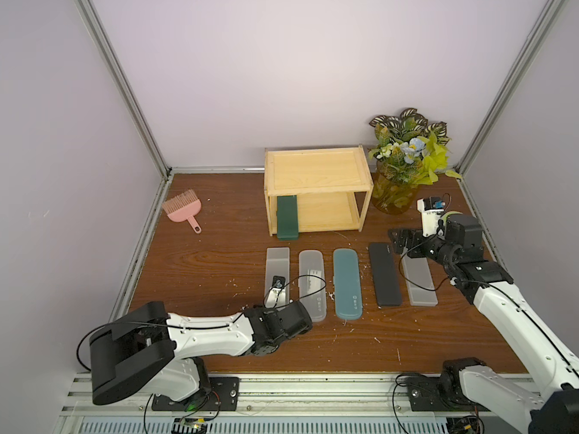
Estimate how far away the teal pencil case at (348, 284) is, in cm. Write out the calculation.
Opposite edges: (345, 248), (350, 320)
True size ≈ 21.7 cm
Size in pixels = √((350 − 345)² + (320 − 248)²) = 72 px
Focal length ≈ 310 px
Depth = focal length × true size / size in pixels = 310 × 21.7 / 72 = 93.4 cm
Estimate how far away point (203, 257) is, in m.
0.999
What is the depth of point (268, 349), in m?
0.629
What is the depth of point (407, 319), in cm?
86.6
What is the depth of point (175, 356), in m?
0.438
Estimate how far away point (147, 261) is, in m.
0.990
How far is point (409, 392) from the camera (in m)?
0.750
